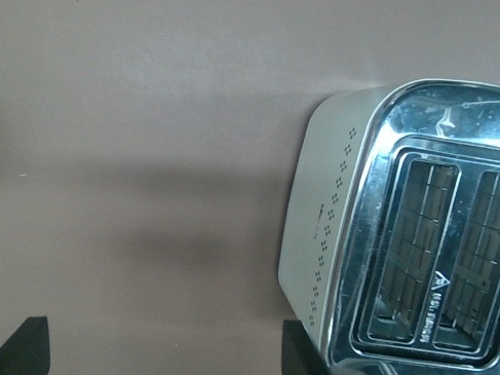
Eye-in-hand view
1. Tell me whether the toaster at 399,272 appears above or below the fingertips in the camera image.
above
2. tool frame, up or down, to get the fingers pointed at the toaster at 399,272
down
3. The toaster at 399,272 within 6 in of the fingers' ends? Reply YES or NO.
NO
